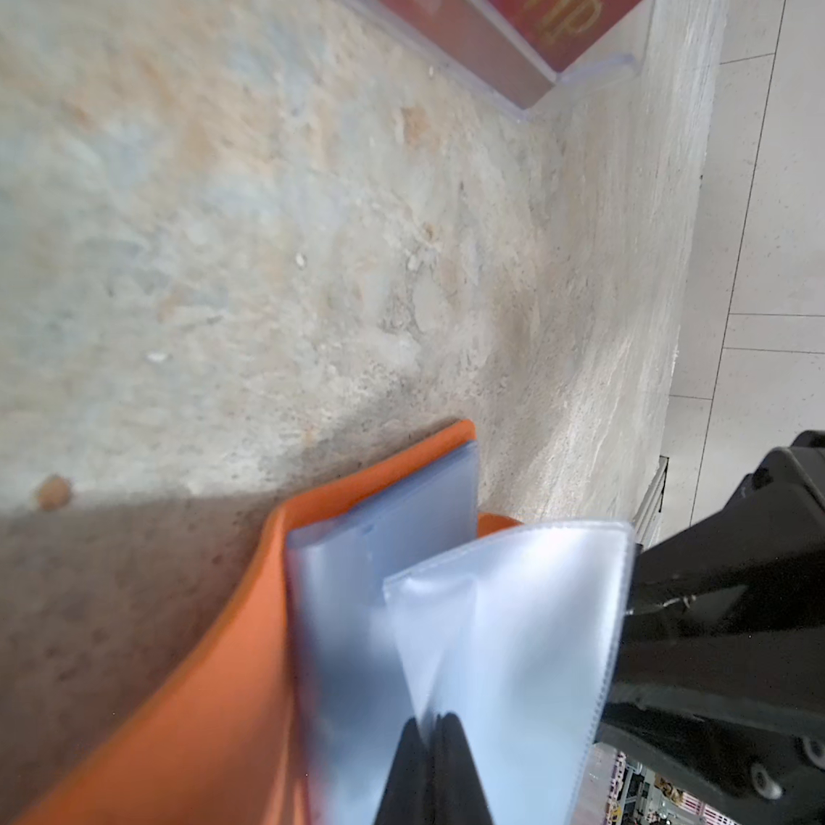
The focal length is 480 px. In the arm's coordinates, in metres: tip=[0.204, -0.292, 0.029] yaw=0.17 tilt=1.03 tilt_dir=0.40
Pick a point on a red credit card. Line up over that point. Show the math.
Red credit card: at (564, 31)
Spot straight below the gripper: (331, 697)
Gap right in the image ≈ 0.058 m
Gap up in the image ≈ 0.132 m
Image right, in the arm's axes = (cos(yaw), sin(yaw)) = (cos(0.17), sin(0.17)) = (0.986, 0.169)
Image up, in the arm's axes = (-sin(yaw), cos(yaw)) = (-0.169, 0.986)
Move = gap right × image right + gap up × image up = 0.058 × (0.986, 0.169) + 0.132 × (-0.169, 0.986) = (0.035, 0.140) m
Target = tip + move = (0.204, -0.292) + (0.035, 0.140) = (0.239, -0.152) m
Distance to move = √(0.035² + 0.140²) = 0.144 m
Lined up already (within 0.02 m)? 0.144 ≥ 0.02, so no
